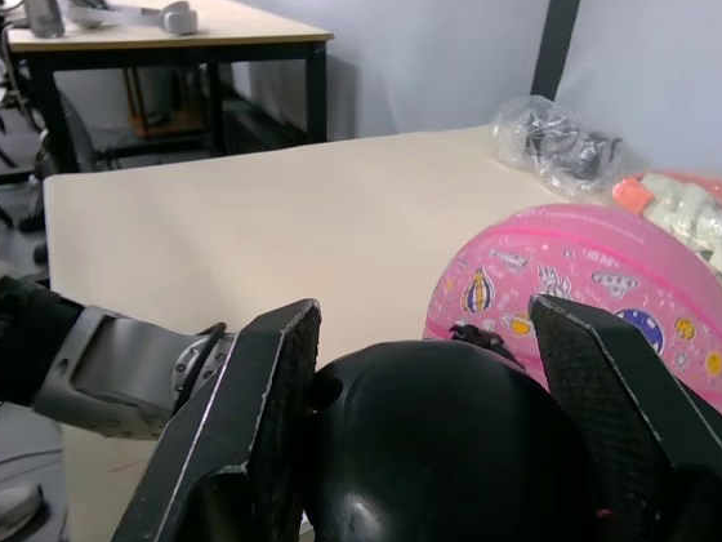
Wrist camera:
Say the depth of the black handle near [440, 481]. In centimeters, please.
roughly 6.3 cm
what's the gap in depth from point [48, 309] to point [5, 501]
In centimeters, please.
roughly 70.5 cm
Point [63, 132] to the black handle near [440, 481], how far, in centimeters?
roughly 151.4 cm
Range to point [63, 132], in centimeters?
roughly 130.9 cm
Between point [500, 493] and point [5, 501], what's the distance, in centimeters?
roughly 122.2 cm
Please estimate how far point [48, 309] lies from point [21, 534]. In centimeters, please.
roughly 97.5 cm
